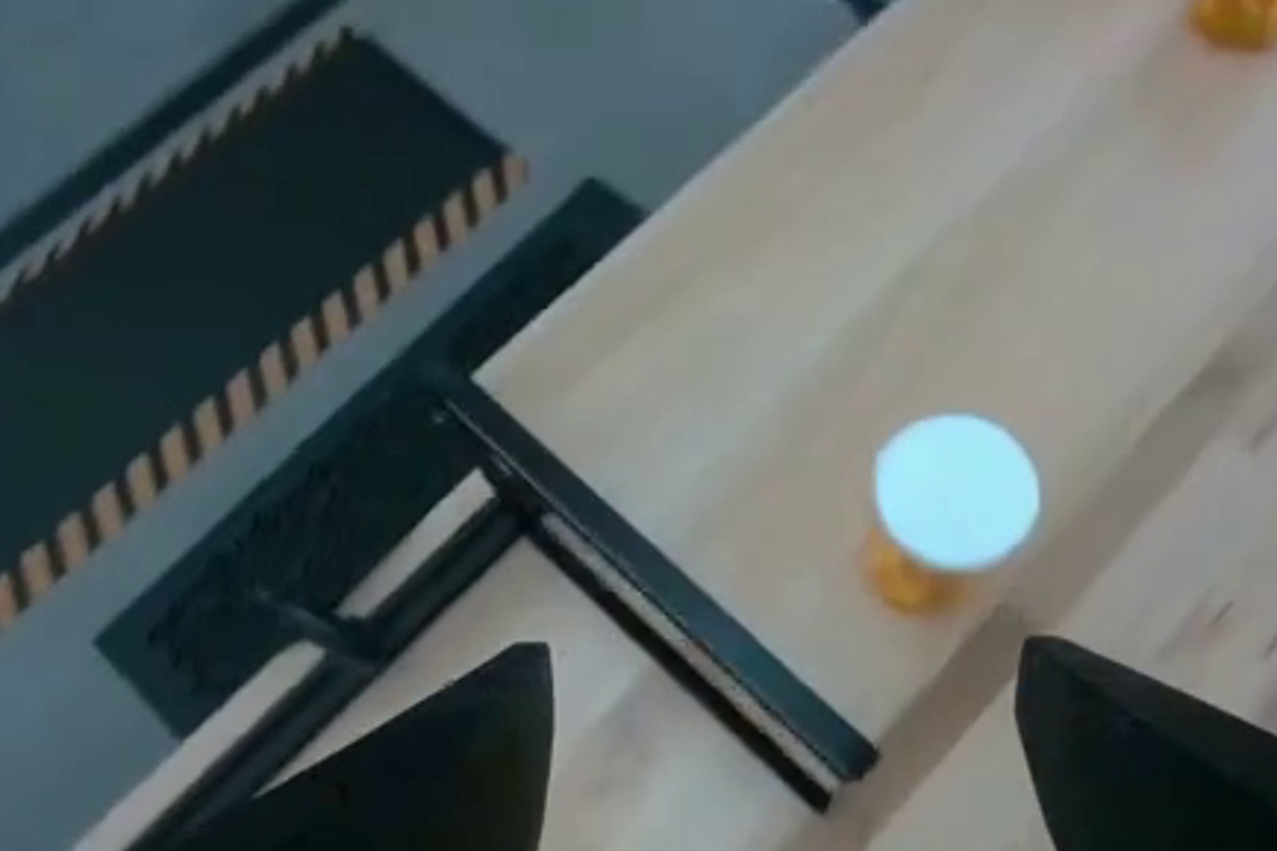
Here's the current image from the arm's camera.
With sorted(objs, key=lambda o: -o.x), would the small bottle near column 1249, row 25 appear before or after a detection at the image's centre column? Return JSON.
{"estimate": "before"}
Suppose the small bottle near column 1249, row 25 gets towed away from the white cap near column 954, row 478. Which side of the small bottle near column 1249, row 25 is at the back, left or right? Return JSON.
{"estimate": "left"}
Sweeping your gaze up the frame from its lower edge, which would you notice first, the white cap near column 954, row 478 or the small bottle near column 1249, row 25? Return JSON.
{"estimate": "the white cap"}
